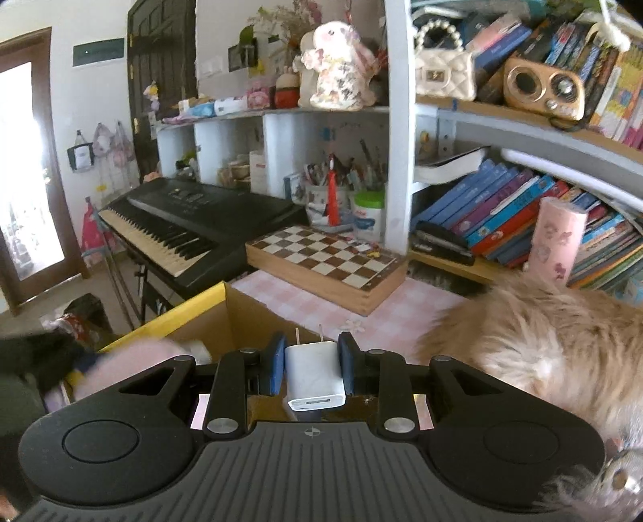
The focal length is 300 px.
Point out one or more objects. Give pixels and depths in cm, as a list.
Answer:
- box [189,317]: 29.8 cm

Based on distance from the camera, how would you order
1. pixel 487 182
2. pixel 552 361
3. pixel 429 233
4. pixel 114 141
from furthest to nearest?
pixel 114 141 → pixel 429 233 → pixel 487 182 → pixel 552 361

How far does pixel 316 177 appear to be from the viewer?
80.9cm

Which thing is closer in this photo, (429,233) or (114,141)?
(429,233)

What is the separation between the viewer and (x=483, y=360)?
28.0 centimetres

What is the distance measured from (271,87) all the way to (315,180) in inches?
11.27

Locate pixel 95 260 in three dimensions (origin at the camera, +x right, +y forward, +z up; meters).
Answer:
(-1.794, 2.053, 0.060)

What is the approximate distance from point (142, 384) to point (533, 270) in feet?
1.68

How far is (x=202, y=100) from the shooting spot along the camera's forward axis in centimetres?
110.0

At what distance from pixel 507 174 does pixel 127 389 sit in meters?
0.57

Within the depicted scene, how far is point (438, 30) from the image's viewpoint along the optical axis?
35.1cm

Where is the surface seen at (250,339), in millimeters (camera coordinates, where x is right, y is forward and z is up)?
(-67, 332, -81)

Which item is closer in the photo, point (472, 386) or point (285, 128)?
point (472, 386)

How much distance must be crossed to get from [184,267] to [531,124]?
0.66 metres

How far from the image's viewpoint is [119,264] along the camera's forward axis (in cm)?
211.5

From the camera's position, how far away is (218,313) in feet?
1.08

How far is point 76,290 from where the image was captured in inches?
73.19

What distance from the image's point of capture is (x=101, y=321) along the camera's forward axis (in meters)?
1.17
